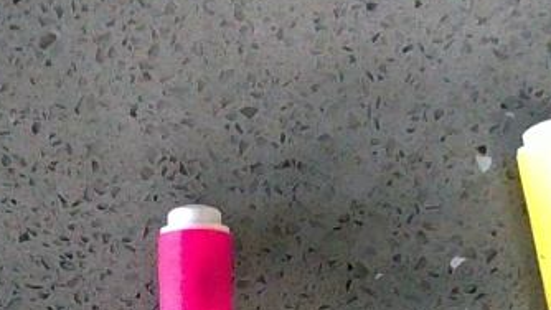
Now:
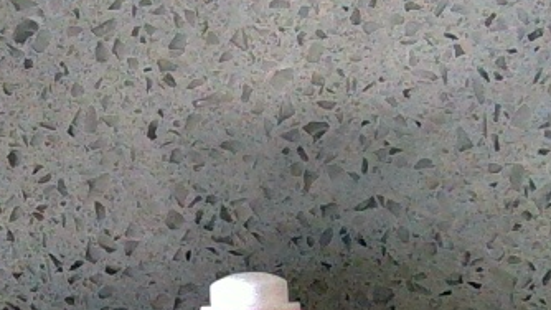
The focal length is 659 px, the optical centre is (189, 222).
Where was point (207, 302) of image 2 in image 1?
[165, 225]
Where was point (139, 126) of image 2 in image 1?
[124, 107]
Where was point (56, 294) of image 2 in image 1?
[62, 223]
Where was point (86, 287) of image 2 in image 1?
[83, 218]
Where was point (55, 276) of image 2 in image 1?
[61, 210]
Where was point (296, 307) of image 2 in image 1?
[225, 228]
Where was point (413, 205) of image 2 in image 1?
[316, 166]
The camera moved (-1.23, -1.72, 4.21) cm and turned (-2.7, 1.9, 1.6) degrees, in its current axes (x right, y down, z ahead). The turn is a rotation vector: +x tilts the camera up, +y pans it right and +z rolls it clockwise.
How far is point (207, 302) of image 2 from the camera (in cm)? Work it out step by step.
In image 1: (165, 225)
Lens distortion: small
Without the rotation = (165, 225) rotated by (2.7, -1.9, -1.6) degrees = (143, 195)
Parallax in y = 195 - 302 = -107 px
Pixels from centre = 195 - 222 = -27 px
Depth = (focal length × move down - pixels from centre × move ahead) / parallax = (659 × (-1.72) - (-27) × 4.21) / (-107) = (-1133.48 - (-113.67)) / (-107) = -1019.81 / (-107) = 9.5 cm
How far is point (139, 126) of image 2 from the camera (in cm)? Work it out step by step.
In image 1: (124, 107)
Lens distortion: small
Without the rotation = (124, 107) rotated by (2.7, -1.9, -1.6) degrees = (97, 76)
Parallax in y = 76 - 126 = -50 px
Pixels from centre = 76 - 222 = -146 px
Depth = (focal length × move down - pixels from centre × move ahead) / parallax = (659 × (-1.72) - (-146) × 4.21) / (-50) = (-1133.48 - (-614.66)) / (-50) = -518.82 / (-50) = 10.4 cm
